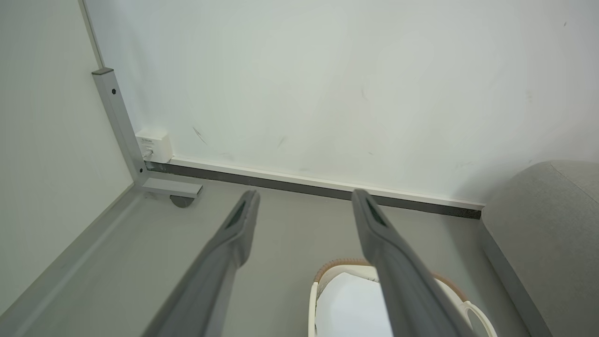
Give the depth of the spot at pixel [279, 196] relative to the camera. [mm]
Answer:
around 787mm
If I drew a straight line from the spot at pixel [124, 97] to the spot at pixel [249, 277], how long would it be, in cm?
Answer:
around 63.6cm
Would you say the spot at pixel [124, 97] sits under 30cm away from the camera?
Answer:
no
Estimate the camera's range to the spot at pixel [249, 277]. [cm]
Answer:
around 55.0cm
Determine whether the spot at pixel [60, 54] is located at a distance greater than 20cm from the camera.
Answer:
yes
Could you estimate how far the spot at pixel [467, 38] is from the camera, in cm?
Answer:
around 50.3cm
